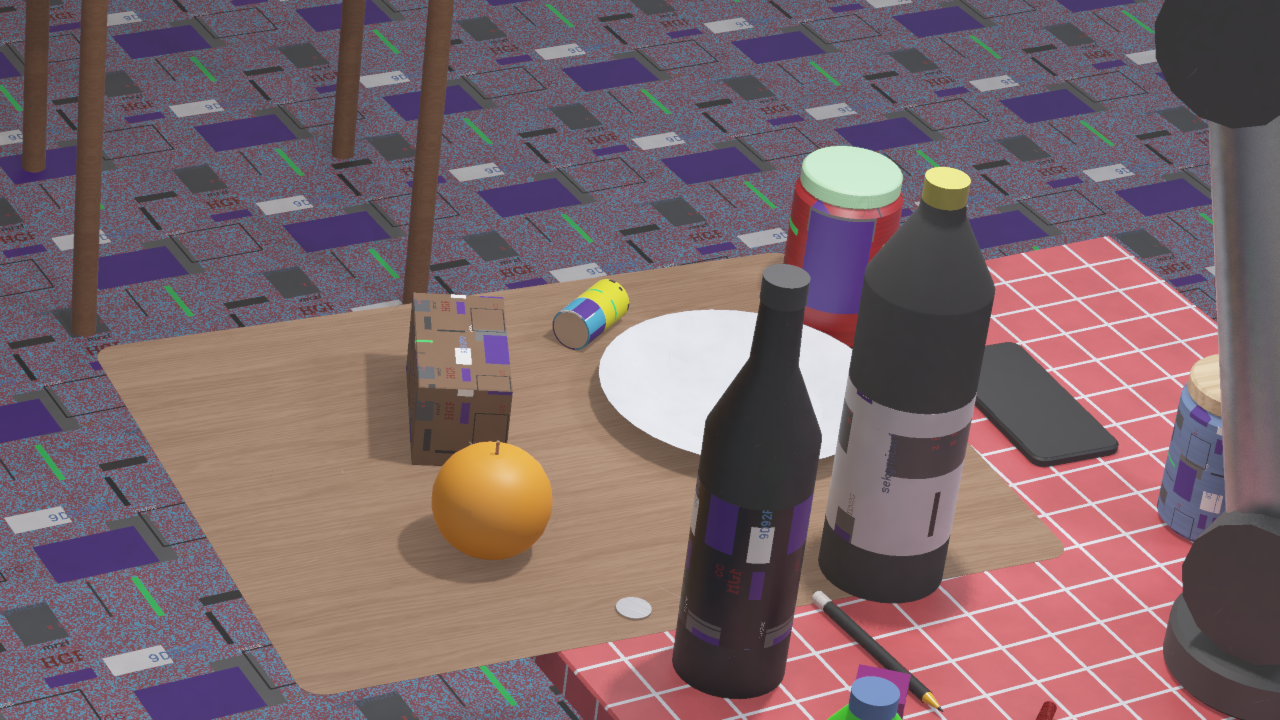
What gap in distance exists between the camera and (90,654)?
353.2 centimetres

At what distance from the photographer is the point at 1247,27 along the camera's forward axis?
2226 mm

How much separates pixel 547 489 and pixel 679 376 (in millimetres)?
274

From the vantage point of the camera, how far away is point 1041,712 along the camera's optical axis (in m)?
2.39

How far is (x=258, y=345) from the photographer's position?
8.844 ft

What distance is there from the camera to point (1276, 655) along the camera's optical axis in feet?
7.86

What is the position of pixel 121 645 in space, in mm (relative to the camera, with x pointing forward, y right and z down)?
(3550, -509, 280)

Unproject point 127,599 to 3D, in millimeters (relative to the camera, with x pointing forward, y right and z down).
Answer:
(3616, -512, 239)

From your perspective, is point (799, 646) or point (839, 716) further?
point (799, 646)

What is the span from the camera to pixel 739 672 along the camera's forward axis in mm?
2371

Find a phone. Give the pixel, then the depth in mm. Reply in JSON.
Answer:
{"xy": [1037, 410], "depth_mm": 2723}

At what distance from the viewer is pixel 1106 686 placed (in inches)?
96.09

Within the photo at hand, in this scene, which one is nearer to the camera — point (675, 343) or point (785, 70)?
point (675, 343)

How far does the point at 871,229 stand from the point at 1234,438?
0.44 metres

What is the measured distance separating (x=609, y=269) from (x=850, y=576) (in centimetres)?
182.3

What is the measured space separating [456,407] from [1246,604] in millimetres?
570

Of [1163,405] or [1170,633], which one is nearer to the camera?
[1170,633]

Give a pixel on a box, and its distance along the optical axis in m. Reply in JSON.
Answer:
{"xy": [456, 375], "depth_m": 2.563}

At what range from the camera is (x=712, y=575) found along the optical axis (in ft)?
7.68
